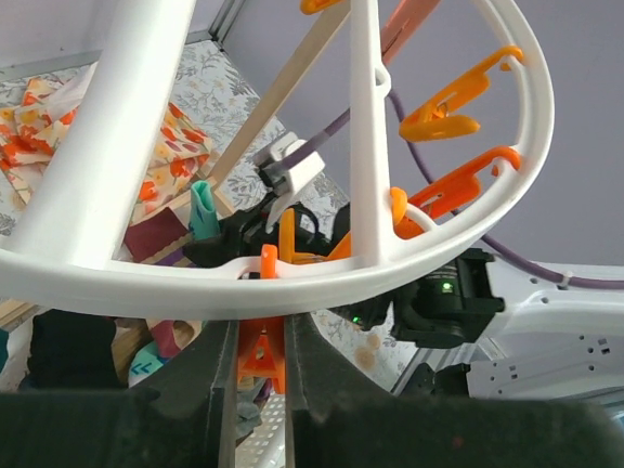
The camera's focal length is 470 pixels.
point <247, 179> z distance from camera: 78.8 cm.
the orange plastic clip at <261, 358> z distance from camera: 13.0 cm.
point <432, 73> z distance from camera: 79.5 cm.
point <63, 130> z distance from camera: 55.2 cm.
